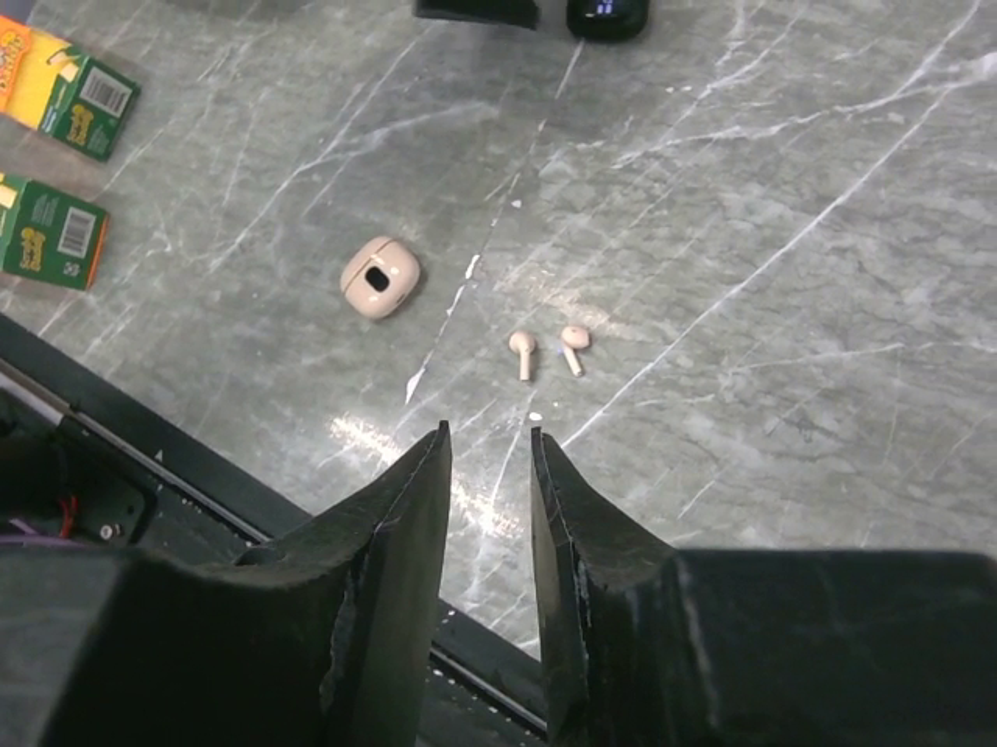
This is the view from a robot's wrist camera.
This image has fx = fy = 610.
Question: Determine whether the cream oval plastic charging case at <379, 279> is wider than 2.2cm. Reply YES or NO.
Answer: YES.

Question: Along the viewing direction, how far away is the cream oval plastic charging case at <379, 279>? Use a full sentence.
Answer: Measured from the camera, the cream oval plastic charging case at <379, 279> is 0.406m away.

